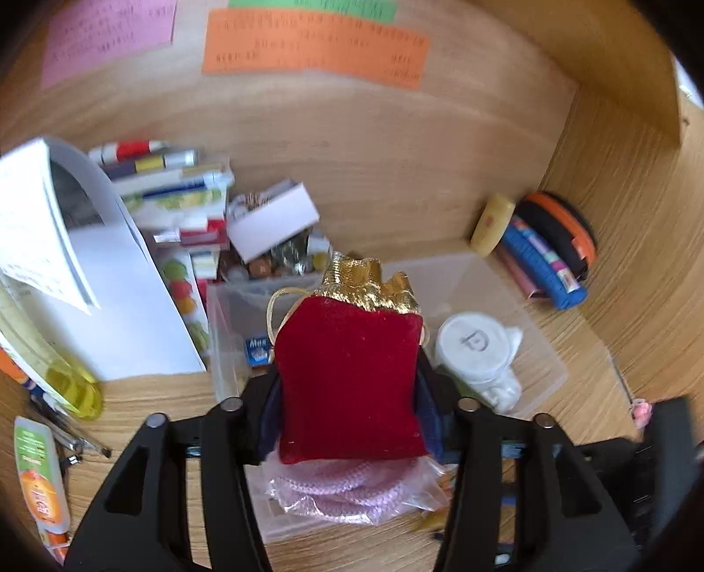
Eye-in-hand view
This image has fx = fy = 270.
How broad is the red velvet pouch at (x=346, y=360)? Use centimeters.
Close to 5.1 cm.
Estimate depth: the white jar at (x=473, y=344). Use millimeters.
Around 195 mm.
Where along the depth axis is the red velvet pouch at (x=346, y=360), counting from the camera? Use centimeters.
Estimated at 9.6 cm.
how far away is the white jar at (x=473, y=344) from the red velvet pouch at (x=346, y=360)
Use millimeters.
They're about 140 mm apart.
